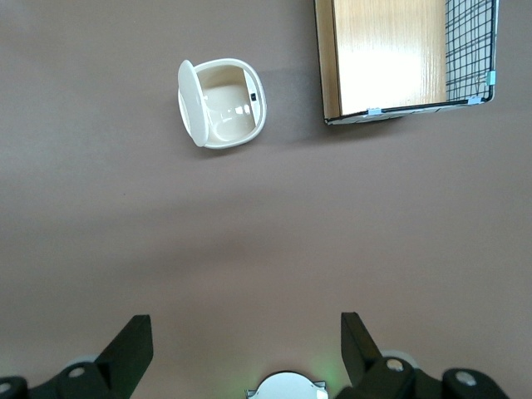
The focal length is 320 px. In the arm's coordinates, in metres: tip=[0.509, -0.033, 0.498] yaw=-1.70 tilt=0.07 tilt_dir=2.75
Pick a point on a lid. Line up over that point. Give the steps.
Lid: pixel (189, 104)
Going straight down, the gripper lands at: (270, 178)
Offset right in the image ≈ -0.114 m
Offset up in the image ≈ 0.132 m
Image right, in the arm's axes = (cos(yaw), sin(yaw)) = (cos(-1.70), sin(-1.70)) = (-0.129, -0.992)
Image up, in the arm's axes = (-sin(yaw), cos(yaw)) = (0.992, -0.129)
Move = offset right × image right + offset up × image up = -0.114 × (-0.129, -0.992) + 0.132 × (0.992, -0.129) = (0.146, 0.096) m
Goal = tip + move = (0.509, -0.033) + (0.146, 0.096) = (0.655, 0.063) m
Length of the move = √(0.146² + 0.096²) = 0.175 m
Already lined up (within 0.02 m)? 0.175 ≥ 0.02, so no
